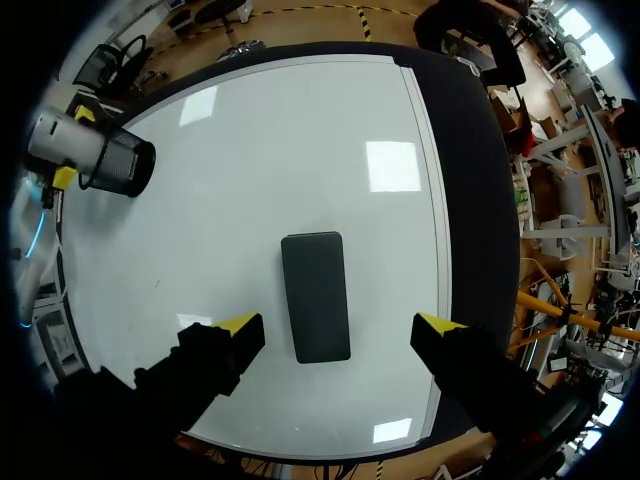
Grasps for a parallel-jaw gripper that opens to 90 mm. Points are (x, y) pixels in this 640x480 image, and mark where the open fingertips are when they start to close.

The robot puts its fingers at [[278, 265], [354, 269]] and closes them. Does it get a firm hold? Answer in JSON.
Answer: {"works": true}

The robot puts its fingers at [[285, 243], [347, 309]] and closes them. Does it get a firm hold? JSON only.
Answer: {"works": false, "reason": "finger_hits_object"}

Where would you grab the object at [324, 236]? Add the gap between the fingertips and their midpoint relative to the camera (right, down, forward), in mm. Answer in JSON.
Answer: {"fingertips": [[281, 297], [356, 291]], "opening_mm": 69, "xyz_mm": [-13, 49, 187]}

